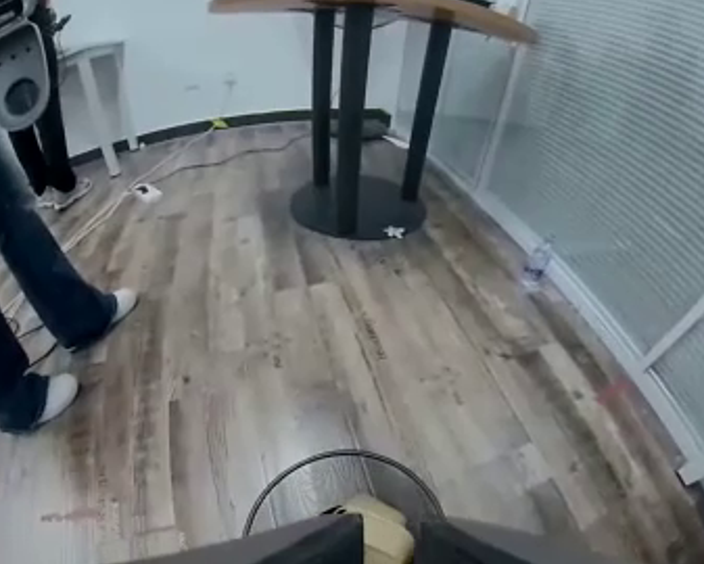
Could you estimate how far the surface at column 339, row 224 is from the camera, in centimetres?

It's 118.3 centimetres away.

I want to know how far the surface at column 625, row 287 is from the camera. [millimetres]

773 millimetres, roughly.

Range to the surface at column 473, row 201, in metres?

I'd say 1.504 metres.

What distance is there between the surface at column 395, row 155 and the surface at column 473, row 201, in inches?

My estimate is 24.6 inches.

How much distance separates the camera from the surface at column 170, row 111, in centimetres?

209.9 centimetres, roughly.

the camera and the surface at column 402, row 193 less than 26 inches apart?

No

